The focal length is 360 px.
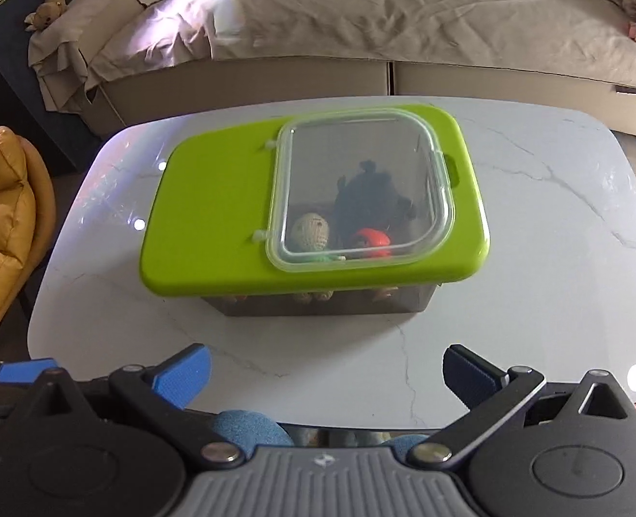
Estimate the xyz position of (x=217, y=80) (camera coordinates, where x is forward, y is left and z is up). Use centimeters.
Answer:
(105.4, 33.3, 58.5)

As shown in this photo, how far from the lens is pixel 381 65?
38.38 inches

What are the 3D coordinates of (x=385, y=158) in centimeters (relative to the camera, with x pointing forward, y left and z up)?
(37.4, -7.2, 10.8)

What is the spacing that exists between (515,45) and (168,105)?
1.18 meters

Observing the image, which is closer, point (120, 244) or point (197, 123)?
point (120, 244)

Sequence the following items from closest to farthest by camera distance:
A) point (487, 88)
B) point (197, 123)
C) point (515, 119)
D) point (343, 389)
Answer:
point (343, 389) → point (515, 119) → point (197, 123) → point (487, 88)

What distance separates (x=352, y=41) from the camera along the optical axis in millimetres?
901

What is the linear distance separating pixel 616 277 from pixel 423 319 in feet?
1.07

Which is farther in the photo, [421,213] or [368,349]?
[368,349]

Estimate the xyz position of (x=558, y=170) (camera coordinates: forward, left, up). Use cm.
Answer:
(51.6, -41.8, 15.7)

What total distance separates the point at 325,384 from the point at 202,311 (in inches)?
8.00

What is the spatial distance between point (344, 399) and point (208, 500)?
0.39 m

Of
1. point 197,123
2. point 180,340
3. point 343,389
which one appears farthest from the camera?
point 197,123

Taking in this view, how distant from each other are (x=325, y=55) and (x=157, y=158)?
23.48 inches

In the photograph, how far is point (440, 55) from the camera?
35.02 inches

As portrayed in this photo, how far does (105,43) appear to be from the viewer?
1.04 metres

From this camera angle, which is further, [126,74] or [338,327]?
[126,74]

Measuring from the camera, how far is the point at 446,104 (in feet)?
2.04

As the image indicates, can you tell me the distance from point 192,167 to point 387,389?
1.189 ft

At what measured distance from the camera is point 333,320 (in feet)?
1.51

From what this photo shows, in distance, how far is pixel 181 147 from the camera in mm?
448

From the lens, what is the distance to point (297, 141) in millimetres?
407

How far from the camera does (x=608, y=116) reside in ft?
2.91
